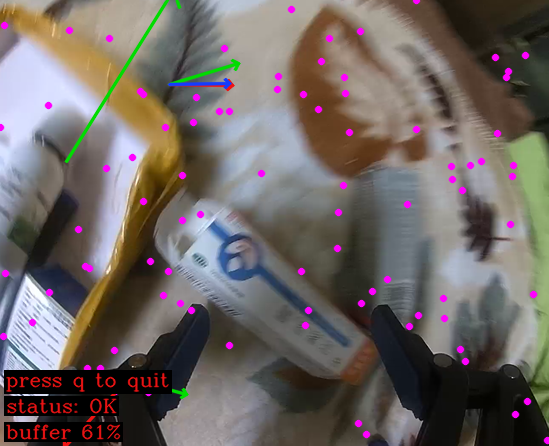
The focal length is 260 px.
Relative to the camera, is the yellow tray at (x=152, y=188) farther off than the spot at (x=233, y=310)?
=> no
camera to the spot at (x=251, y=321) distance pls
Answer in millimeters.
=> roughly 114 millimeters
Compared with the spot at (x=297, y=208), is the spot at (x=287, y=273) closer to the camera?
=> yes
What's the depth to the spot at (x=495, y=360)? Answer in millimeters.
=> roughly 160 millimeters
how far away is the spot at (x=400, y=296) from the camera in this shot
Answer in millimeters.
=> roughly 130 millimeters
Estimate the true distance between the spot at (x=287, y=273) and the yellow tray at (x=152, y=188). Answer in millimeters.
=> roughly 69 millimeters
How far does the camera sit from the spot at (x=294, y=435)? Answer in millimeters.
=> roughly 136 millimeters
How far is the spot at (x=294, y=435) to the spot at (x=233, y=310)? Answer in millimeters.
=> roughly 112 millimeters
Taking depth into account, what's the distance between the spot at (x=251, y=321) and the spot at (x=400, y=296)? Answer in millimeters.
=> roughly 83 millimeters
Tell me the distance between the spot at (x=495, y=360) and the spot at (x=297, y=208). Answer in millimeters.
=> roughly 247 millimeters
